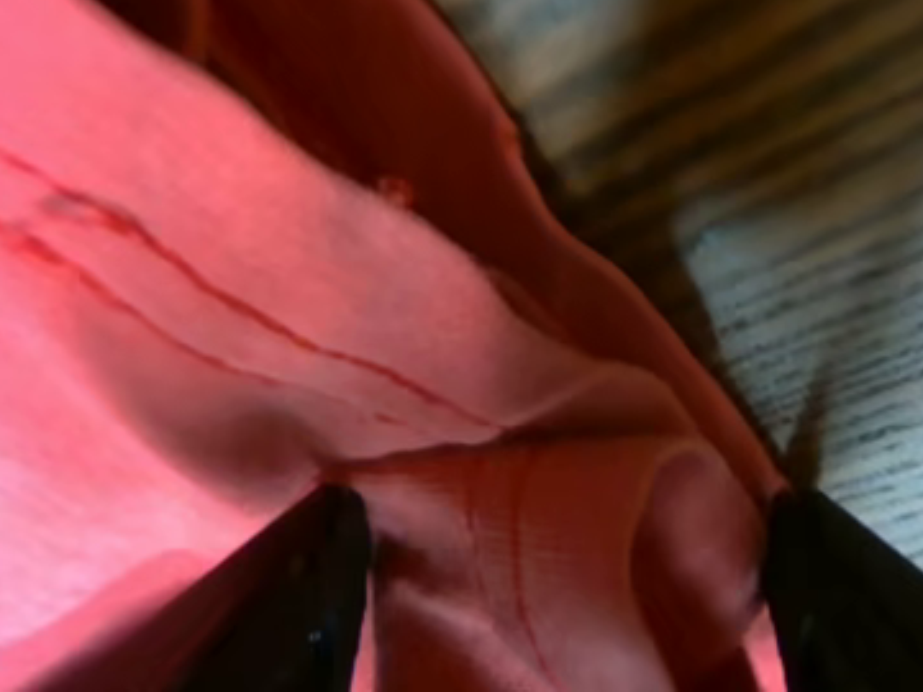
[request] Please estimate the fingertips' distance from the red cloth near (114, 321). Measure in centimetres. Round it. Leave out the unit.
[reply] 5
